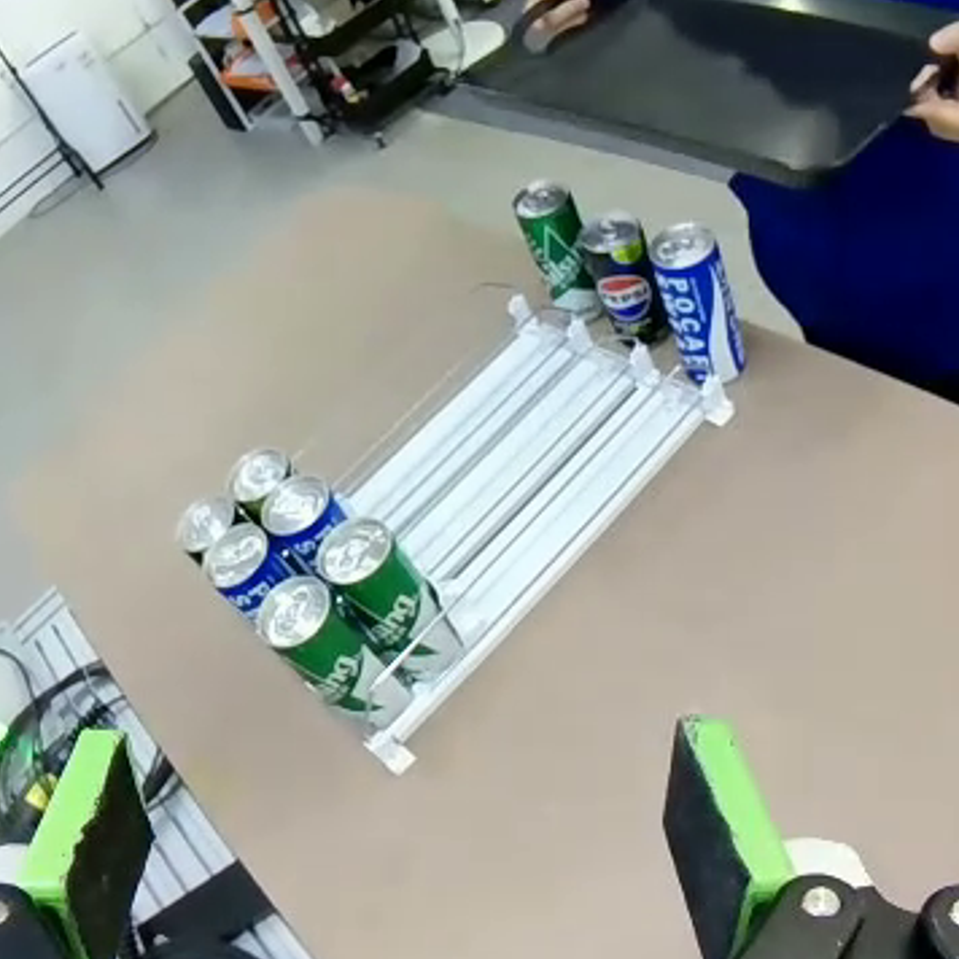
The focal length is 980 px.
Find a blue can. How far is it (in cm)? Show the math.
Position in the image: (243, 567)
Endpoints: (221, 593), (269, 545)
Apparent size = √((269 − 221)² + (593 − 545)²) = 68 px
True size ≈ 4.6 cm
Distance = focal length × true size ÷ apparent size = 980 × 4.6 ÷ 68 = 66.3 cm
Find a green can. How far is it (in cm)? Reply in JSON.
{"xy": [362, 561], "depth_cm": 60.8}
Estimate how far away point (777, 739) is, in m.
0.567
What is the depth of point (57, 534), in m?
1.005
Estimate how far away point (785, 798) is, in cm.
54.1
